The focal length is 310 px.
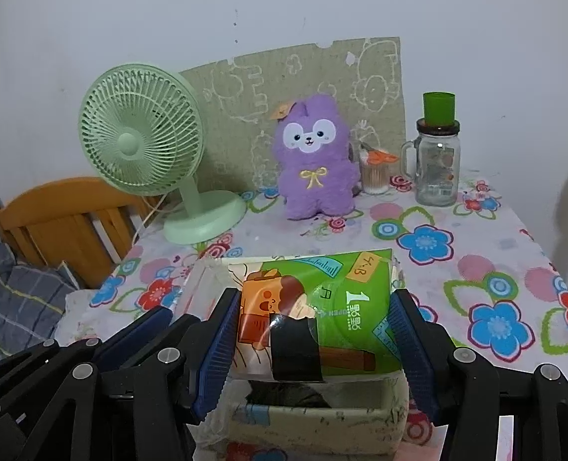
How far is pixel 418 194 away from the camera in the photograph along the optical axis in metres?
0.481

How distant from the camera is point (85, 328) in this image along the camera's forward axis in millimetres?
388

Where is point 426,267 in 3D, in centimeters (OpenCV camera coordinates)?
(18.3, 4.9, 36.3)

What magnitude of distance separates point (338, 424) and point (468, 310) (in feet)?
0.736

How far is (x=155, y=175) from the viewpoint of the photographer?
42.8cm

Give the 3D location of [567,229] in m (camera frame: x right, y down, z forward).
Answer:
(0.792, 0.009, 0.587)

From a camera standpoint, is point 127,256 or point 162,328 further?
point 127,256

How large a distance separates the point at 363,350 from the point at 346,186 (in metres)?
0.421

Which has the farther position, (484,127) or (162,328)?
(484,127)

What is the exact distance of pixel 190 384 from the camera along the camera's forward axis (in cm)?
7.1

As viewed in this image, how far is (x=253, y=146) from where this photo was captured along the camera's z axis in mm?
613

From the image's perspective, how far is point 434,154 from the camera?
1.386 feet

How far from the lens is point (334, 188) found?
489 millimetres

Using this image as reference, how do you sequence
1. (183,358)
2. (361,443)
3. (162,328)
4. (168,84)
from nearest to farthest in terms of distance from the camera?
(183,358), (162,328), (361,443), (168,84)

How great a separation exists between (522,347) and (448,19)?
55.0 cm

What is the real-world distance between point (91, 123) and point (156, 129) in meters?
0.120

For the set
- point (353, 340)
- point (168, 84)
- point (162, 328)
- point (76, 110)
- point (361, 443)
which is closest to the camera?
point (353, 340)

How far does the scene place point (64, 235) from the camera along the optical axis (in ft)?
2.636

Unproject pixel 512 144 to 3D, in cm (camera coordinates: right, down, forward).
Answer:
(49.0, -18.5, 51.0)

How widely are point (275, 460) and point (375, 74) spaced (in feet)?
1.947

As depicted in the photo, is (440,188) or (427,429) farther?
(440,188)

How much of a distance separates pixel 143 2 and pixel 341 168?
1.766 ft

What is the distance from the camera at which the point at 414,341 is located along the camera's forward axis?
81 millimetres
